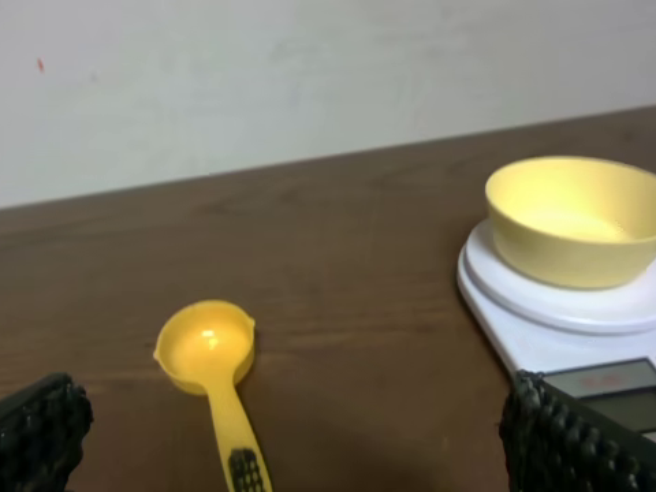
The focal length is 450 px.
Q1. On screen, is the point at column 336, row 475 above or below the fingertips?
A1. below

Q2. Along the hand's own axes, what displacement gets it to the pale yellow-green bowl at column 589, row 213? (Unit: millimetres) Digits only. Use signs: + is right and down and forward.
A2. [+221, +53, +242]

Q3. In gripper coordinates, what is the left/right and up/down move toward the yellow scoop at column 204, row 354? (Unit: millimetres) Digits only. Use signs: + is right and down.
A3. [-65, +128]

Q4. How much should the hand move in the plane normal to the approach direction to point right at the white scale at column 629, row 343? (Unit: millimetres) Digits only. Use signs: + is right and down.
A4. [+196, +95]

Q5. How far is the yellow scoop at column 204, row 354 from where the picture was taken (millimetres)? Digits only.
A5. 304

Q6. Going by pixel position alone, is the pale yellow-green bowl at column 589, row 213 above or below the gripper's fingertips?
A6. above

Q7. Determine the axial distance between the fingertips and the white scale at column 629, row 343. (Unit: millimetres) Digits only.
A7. 139

